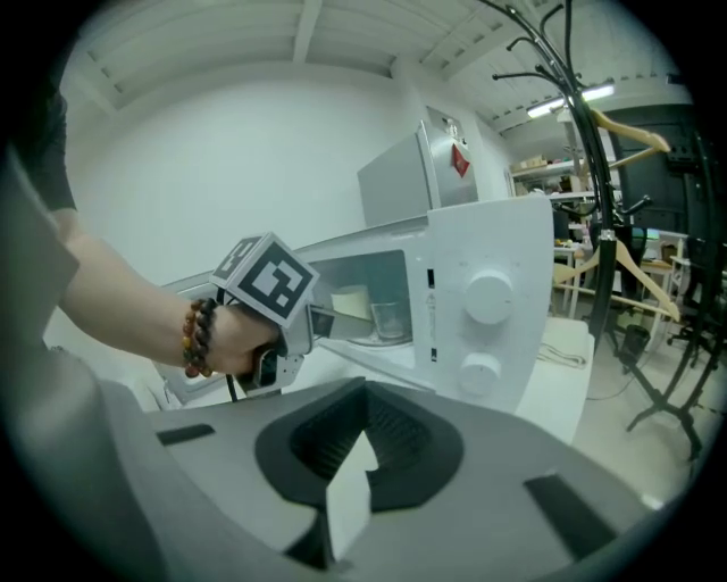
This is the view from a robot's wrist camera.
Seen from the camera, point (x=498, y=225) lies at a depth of 0.098 m.
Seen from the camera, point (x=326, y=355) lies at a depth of 0.376 m.
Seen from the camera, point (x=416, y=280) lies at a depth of 0.192 m.
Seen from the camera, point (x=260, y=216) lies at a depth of 0.875 m.
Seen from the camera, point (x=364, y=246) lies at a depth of 0.229 m.
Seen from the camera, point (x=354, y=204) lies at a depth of 1.100 m.
